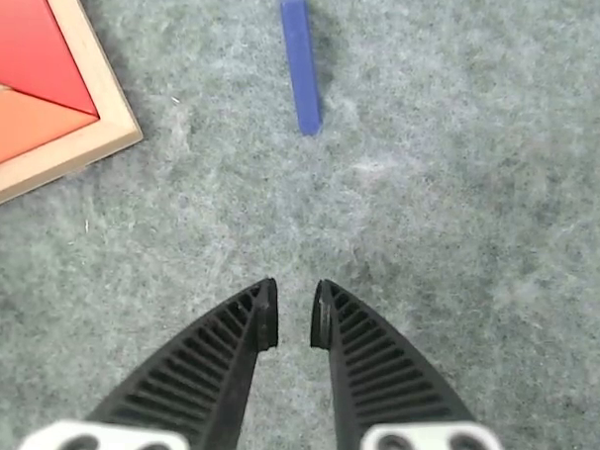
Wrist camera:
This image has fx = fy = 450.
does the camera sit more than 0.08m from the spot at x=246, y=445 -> Yes
